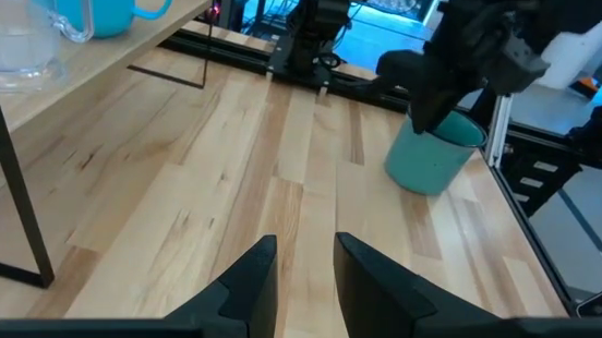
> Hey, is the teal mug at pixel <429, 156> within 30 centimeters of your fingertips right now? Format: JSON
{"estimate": false}
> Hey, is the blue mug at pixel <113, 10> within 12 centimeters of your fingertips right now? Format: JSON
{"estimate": false}
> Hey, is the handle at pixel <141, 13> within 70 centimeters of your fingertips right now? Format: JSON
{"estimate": true}
